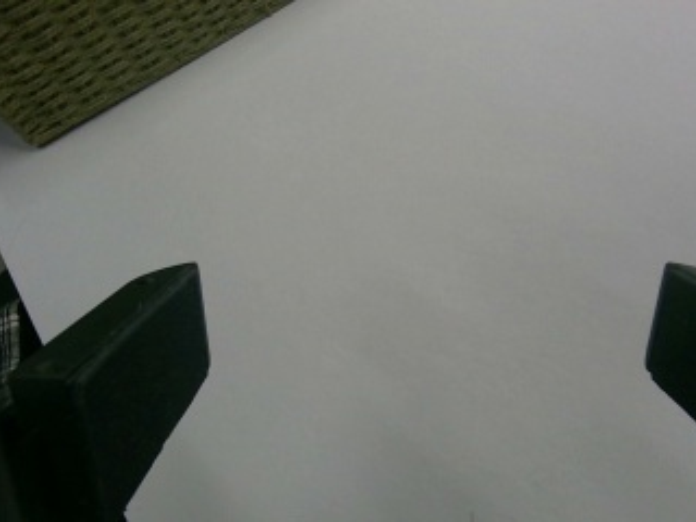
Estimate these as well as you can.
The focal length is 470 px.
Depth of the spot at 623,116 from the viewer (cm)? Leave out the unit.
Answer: 28.2
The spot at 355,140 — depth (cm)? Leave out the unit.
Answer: 32.6
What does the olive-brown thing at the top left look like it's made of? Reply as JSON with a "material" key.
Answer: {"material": "woven wicker or similar woven strands"}
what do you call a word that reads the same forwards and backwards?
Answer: a palindrome
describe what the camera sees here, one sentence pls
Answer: An open gripper with two dark fingers is over a plain whitish surface, with part of a woven olive-brown object in the top left corner.
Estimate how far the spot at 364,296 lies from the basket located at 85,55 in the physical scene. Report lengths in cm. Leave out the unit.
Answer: 31.3
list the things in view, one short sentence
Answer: There are two dark gripper fingers, a woven basket-like object, a pale surface and a bit of plaid-patterned material at the left edge.
